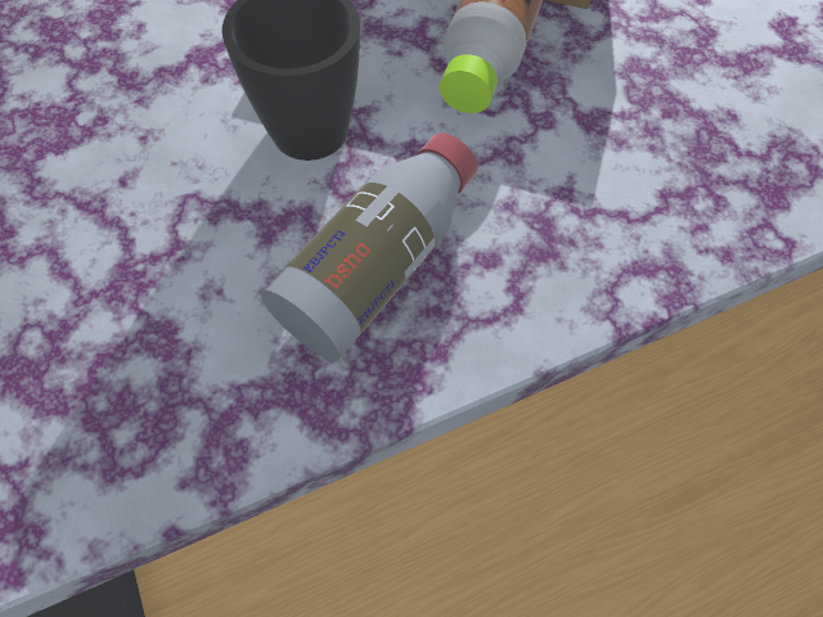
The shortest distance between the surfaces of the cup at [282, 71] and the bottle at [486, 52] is 4.7 centimeters.
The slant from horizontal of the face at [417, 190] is 18 degrees.
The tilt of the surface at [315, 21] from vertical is 6 degrees.
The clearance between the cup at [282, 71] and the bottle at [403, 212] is 3.9 centimeters.
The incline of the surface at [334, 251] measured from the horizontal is 5 degrees.
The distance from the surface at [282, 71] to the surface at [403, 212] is 8.5 centimeters.
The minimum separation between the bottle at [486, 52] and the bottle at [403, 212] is 4.1 centimeters.
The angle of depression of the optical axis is 63 degrees.
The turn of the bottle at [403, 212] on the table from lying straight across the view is 54 degrees.
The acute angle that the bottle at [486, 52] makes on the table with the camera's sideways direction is 71 degrees.
